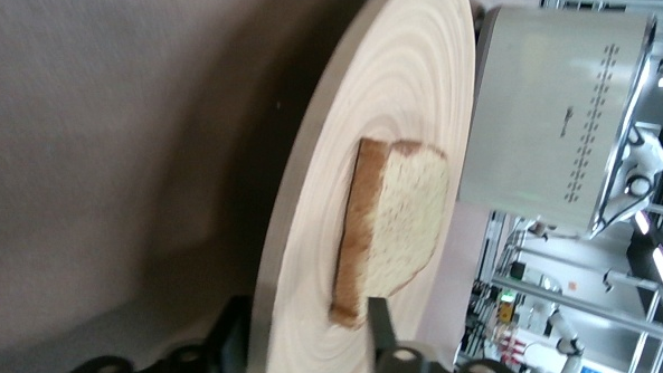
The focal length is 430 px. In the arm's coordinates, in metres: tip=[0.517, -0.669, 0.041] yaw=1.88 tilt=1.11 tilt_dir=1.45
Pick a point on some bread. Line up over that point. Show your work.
Bread: pixel (400, 180)
Going straight down, the gripper lands at: (284, 326)
Error right in the picture ≈ 0.109 m
Error up in the picture ≈ 0.015 m
Picture right, in the arm's axes = (cos(yaw), sin(yaw)) = (cos(1.88), sin(1.88)) = (-0.304, 0.953)
Picture up, in the arm's axes = (-sin(yaw), cos(yaw)) = (-0.953, -0.304)
Move = error right × picture right + error up × picture up = 0.109 × (-0.304, 0.953) + 0.015 × (-0.953, -0.304) = (-0.047, 0.099) m
Target = tip + move = (0.517, -0.669) + (-0.047, 0.099) = (0.470, -0.570) m
Length of the move = √((-0.047)² + 0.099²) = 0.110 m
Lined up to begin with (within 0.02 m)? 0.110 ≥ 0.02, so no
